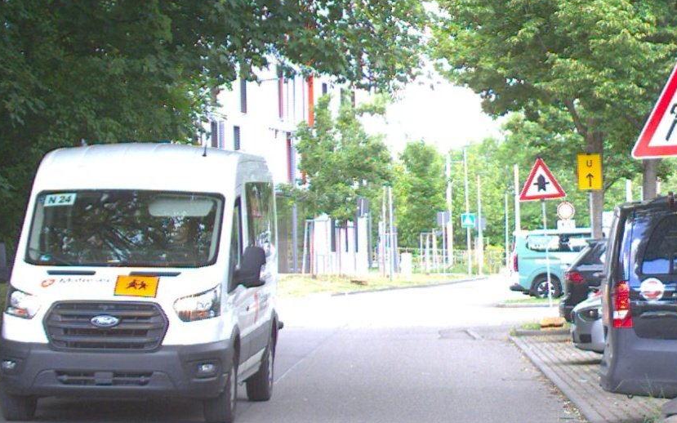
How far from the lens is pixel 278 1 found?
37627mm

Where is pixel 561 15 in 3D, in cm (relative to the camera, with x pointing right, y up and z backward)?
(378, 330, -4747)

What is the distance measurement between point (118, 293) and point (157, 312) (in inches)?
14.4

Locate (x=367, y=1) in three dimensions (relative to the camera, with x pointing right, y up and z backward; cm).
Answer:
(40, 280, -3771)

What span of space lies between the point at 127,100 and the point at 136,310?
10.5m

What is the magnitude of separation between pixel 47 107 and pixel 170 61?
2.43 m

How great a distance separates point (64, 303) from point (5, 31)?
8768 millimetres

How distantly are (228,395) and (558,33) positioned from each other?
26.6 m

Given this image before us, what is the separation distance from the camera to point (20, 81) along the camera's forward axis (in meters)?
36.1

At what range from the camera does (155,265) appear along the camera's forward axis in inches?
955

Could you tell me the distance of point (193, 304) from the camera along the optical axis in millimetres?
23794

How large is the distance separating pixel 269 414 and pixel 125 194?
2358 mm

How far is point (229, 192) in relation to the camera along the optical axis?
25203 mm

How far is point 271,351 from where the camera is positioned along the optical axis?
25.4 metres

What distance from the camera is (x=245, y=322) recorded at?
24.1 m

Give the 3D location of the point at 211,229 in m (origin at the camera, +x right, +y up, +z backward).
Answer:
(-1.16, -0.16, -25.66)

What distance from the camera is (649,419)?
919 inches

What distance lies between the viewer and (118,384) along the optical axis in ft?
78.3
